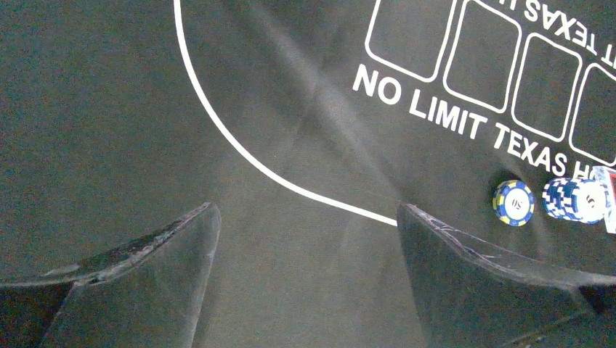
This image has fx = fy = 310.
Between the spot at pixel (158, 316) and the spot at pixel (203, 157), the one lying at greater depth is the spot at pixel (203, 157).
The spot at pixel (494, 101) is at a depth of 28.7 centimeters.
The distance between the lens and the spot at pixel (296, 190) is 23.7 centimeters.
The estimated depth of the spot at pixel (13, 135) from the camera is 19.1 centimeters.
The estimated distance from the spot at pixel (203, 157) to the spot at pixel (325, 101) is 10.1 centimeters.
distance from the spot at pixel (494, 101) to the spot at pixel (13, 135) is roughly 36.9 centimeters
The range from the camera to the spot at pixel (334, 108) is 24.6 centimeters.
